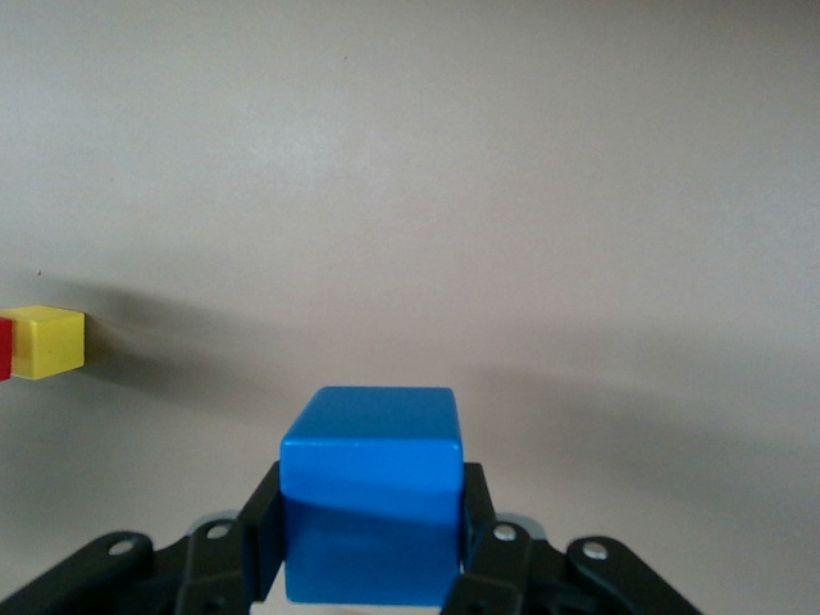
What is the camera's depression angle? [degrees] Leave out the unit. 77
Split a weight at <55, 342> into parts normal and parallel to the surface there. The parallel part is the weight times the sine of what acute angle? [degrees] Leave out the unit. 89
